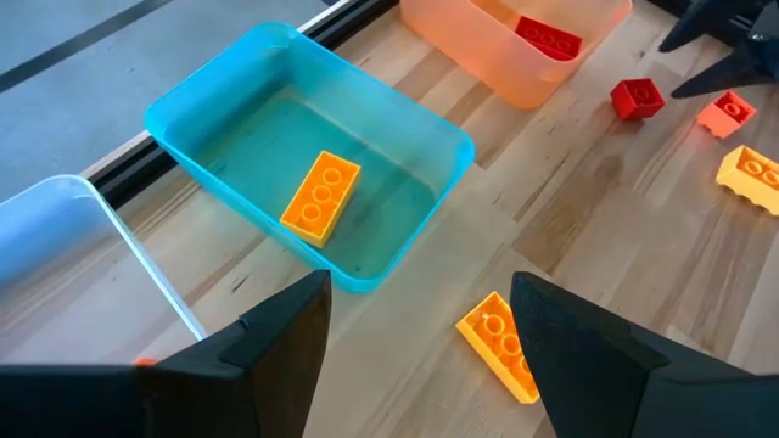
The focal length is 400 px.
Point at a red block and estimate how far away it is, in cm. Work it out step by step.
Position in the image: (637, 97)
Edge pixels: (613, 101), (661, 96)
Span in pixels = sqrt((661 - 613)^2 + (101 - 96)^2) = 48 px
Actual span ≈ 4.2 cm
Distance from the camera = focal length * actual span / span in pixels = 400 * 4.2 / 48 = 35.0 cm
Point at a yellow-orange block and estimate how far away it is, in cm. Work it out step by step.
Position in the image: (314, 208)
Edge pixels: (300, 186), (343, 209)
Span in pixels = sqrt((343 - 300)^2 + (209 - 186)^2) = 49 px
Actual span ≈ 3.5 cm
Distance from the camera = focal length * actual span / span in pixels = 400 * 3.5 / 49 = 28.6 cm
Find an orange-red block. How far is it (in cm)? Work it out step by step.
Position in the image: (728, 111)
Edge pixels: (709, 129), (743, 99)
Span in pixels = sqrt((743 - 709)^2 + (129 - 99)^2) = 45 px
Actual span ≈ 4.1 cm
Distance from the camera = focal length * actual span / span in pixels = 400 * 4.1 / 45 = 36.4 cm
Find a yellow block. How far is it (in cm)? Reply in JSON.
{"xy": [747, 174], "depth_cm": 33.2}
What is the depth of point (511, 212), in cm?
31.7
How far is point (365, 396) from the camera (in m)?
0.249
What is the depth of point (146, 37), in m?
1.453
